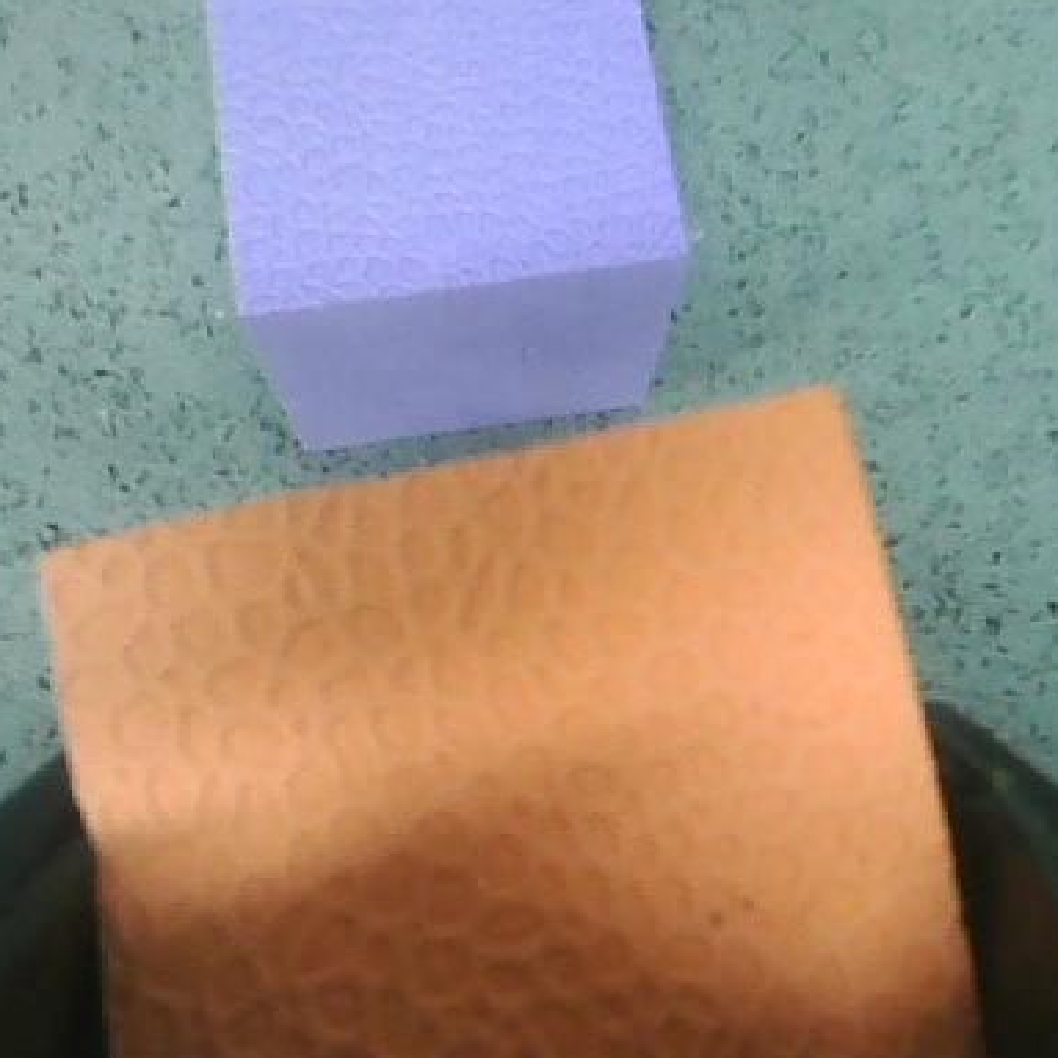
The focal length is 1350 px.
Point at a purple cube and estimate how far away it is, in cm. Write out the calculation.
Position in the image: (457, 241)
Edge pixels: (226, 194), (665, 139)
Size in the image = √((665 − 226)² + (194 − 139)²) = 442 px
Physical size ≈ 5.8 cm
Depth = focal length × physical size / size in the image = 1350 × 5.8 / 442 = 17.7 cm
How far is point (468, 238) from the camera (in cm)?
17.6
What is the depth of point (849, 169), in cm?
24.6
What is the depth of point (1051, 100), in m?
0.250
